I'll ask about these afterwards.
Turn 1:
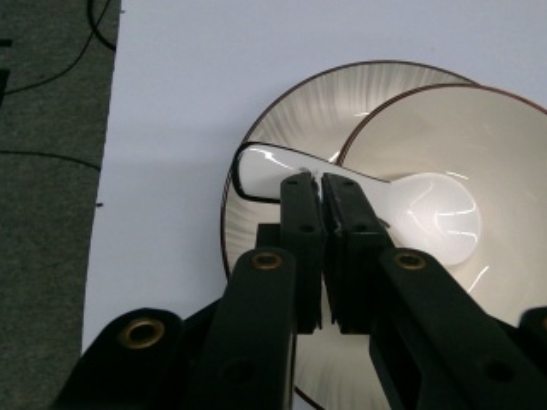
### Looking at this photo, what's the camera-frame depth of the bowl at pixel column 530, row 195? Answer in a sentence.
It's 16 cm away.

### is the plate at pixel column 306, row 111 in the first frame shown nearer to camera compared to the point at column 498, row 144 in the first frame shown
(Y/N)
N.

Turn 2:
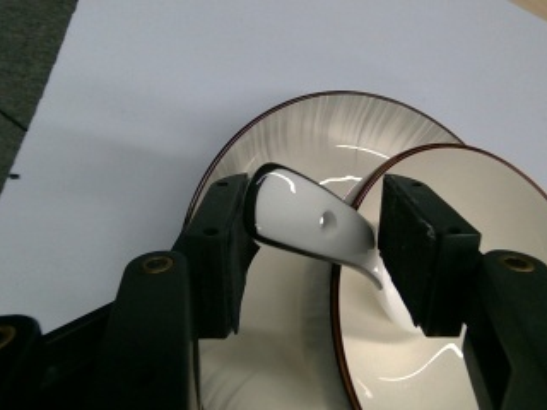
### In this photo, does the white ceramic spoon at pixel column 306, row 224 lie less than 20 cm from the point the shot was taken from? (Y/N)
Y.

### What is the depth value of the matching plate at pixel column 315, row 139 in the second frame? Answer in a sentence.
It's 18 cm away.

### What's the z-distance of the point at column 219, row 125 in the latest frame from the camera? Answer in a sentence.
That's 18 cm.

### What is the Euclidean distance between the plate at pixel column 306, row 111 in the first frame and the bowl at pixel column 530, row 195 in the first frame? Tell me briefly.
Looks like 11 cm.

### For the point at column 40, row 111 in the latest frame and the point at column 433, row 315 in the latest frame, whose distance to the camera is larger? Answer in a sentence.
The farther one is the point at column 40, row 111 in the latest frame.

